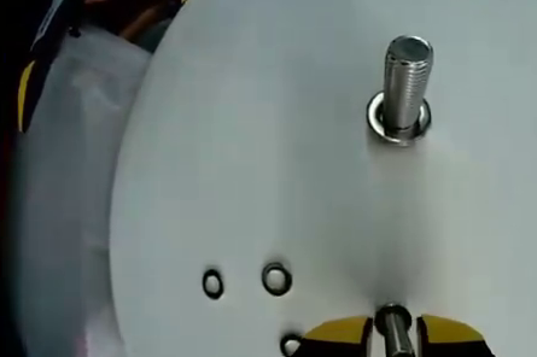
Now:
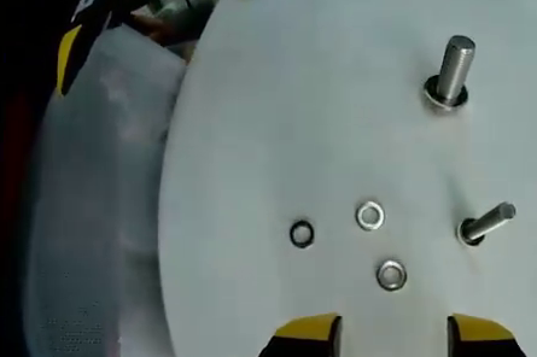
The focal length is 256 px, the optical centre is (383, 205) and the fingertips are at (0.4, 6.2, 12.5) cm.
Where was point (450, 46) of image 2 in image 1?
[390, 57]
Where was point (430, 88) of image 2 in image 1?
[377, 112]
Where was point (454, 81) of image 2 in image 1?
[404, 106]
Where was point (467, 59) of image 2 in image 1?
[420, 75]
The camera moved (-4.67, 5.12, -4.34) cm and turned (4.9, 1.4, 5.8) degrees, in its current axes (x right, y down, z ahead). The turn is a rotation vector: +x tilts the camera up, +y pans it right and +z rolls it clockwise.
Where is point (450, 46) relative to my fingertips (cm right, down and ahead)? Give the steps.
Same point in image 1: (390, 57)
Lens distortion: too large to triangulate
Estimated depth ≈ 13.6 cm
Right of the camera ≈ 4.2 cm
Down from the camera ≈ -10.1 cm
Offset = (right, down, depth) - fingertips = (4.2, -10.1, 13.6) - (0.4, 6.2, 12.5) = (3.8, -16.3, 1.1) cm
Between the fingers? no
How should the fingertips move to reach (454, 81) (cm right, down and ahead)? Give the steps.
Same point in image 1: (404, 106)
Lens distortion: too large to triangulate
Estimated depth ≈ 16.2 cm
Right of the camera ≈ 5.0 cm
Down from the camera ≈ -8.8 cm
Offset = (right, down, depth) - fingertips = (5.0, -8.8, 16.2) - (0.4, 6.2, 12.5) = (4.6, -15.0, 3.7) cm
Between the fingers? no
